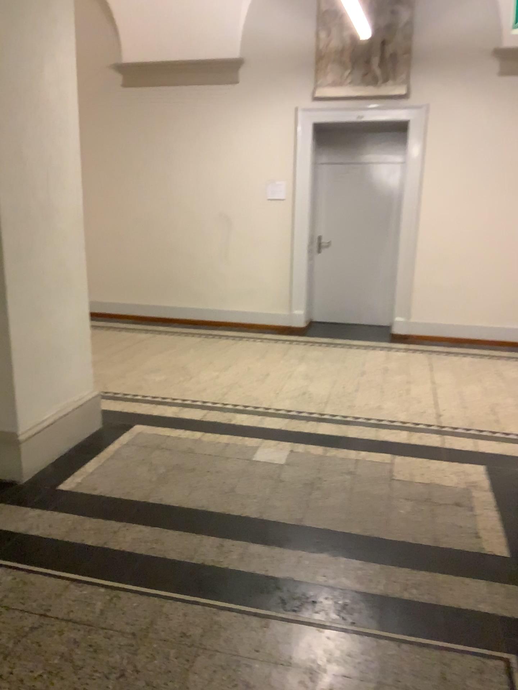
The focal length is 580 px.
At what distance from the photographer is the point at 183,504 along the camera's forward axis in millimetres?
2857

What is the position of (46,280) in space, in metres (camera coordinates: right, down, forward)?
(-1.16, -0.31, 3.18)

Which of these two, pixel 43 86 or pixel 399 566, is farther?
pixel 43 86

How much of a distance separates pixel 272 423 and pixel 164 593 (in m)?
1.84

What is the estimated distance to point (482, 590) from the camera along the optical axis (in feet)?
7.37

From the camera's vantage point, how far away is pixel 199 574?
2.32 metres

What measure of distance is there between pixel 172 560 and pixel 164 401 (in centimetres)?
198

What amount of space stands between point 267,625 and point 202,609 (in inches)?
9.8

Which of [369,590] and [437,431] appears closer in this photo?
[369,590]

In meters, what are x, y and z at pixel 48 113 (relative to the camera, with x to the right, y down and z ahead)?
(-1.12, -1.20, 3.08)

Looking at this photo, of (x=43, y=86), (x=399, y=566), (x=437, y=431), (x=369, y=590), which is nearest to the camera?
(x=369, y=590)

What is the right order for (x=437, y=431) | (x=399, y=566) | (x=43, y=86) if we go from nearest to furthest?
(x=399, y=566)
(x=43, y=86)
(x=437, y=431)

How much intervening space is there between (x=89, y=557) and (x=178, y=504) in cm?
55

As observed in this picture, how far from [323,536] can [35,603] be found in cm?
121

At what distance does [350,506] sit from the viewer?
2.85 metres

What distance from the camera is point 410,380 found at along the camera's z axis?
15.9 ft

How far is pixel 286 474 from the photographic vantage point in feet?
10.5

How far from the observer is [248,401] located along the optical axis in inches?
172

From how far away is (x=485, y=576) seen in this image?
2326mm

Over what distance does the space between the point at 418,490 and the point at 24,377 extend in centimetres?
215

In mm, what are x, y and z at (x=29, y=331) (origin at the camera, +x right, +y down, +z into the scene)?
(-1209, -31, 3062)

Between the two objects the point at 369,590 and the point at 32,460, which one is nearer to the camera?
the point at 369,590

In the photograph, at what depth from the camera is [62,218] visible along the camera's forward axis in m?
3.29
